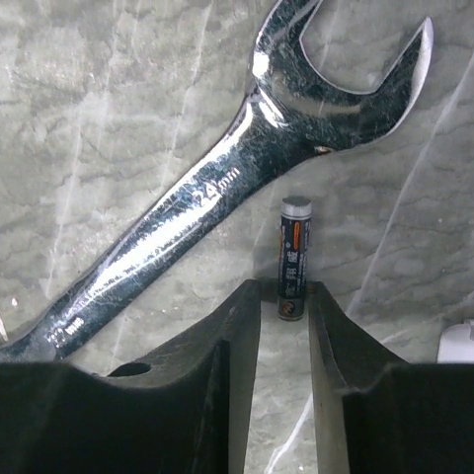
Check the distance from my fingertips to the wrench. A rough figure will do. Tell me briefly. Looks like 59 mm.
